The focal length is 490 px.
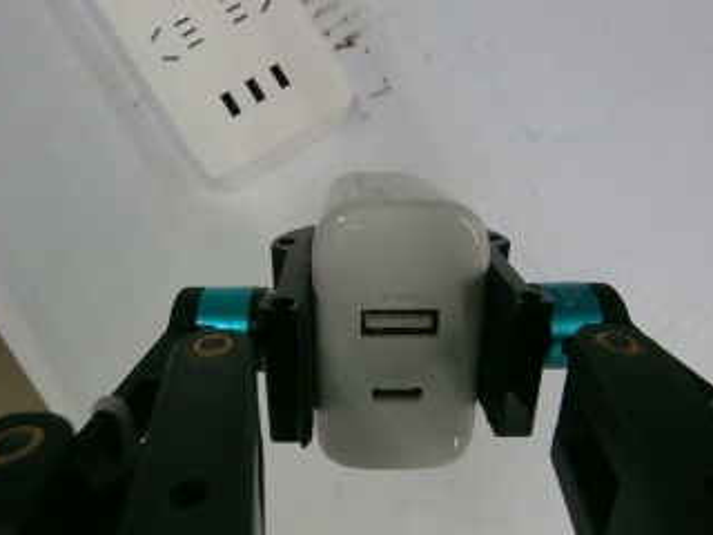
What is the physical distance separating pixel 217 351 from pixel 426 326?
0.041m

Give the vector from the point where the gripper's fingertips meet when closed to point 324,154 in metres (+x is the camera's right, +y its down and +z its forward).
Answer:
(-0.022, -0.070, 0.154)

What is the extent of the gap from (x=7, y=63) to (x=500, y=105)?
26.8 cm

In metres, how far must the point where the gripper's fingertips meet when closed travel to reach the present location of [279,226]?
0.158

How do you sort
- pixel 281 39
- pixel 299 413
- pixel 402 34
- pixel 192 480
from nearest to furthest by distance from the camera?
pixel 192 480, pixel 299 413, pixel 281 39, pixel 402 34

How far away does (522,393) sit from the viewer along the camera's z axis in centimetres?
8.8

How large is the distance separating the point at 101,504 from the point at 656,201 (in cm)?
32.8

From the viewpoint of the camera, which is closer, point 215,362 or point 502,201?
point 215,362

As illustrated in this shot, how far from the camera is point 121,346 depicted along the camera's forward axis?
0.245 metres

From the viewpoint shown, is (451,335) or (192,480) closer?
(192,480)

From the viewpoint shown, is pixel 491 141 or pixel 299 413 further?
pixel 491 141

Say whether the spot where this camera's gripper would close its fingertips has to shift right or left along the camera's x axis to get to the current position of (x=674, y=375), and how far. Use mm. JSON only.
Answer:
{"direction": "right", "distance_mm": 39}

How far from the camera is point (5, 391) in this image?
31.9 cm

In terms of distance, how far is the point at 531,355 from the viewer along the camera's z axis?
0.086 meters

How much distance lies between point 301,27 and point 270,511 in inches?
9.78

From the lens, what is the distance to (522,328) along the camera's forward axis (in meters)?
0.085

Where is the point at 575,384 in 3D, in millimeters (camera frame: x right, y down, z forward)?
(33, 18, 74)

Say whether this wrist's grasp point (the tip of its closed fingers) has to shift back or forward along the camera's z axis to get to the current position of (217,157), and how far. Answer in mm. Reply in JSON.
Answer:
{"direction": "forward", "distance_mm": 117}

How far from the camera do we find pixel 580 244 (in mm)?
289

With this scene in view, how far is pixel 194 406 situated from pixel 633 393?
57mm

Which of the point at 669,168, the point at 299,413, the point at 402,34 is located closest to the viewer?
the point at 299,413

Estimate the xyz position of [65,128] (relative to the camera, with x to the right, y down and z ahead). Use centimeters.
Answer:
(-15.2, -7.3, 24.6)

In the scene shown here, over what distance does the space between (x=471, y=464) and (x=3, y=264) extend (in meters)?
0.272

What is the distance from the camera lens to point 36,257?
0.792 feet

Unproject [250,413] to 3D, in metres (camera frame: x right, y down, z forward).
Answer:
(-0.013, 0.018, 0.060)

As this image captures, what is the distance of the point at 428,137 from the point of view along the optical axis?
27.6cm

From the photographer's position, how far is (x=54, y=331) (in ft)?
0.791
